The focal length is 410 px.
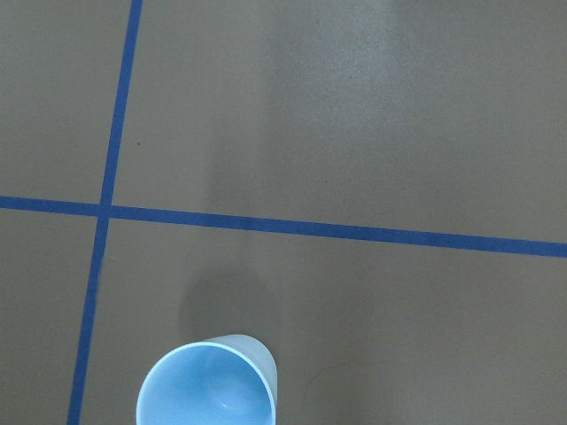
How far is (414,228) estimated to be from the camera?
0.299 metres

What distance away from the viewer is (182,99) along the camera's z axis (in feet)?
1.086

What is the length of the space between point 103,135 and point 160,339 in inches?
6.74

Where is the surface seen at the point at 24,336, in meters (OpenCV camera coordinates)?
(-0.206, 0.100, 0.324)

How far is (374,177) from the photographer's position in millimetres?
306

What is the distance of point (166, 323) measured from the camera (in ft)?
1.024

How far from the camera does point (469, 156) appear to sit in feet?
0.985

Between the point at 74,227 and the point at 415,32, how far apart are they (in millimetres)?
310

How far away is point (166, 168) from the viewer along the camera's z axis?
1.069 feet

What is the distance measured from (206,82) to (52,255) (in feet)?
0.612

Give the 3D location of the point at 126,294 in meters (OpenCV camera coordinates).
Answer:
(-0.123, 0.065, 0.318)

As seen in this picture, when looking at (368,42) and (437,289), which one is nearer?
(437,289)

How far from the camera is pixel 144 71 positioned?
0.338 m

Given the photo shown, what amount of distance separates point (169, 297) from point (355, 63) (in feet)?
0.759

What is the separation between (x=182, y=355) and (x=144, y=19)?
10.72 inches

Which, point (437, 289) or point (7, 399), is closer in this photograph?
point (437, 289)

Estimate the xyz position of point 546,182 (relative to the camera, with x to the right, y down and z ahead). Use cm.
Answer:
(18.8, -2.0, 29.2)

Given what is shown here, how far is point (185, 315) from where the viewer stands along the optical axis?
0.311 meters

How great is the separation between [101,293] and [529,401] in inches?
12.61

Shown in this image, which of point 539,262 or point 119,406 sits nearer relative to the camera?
point 539,262

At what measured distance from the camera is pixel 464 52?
309 millimetres
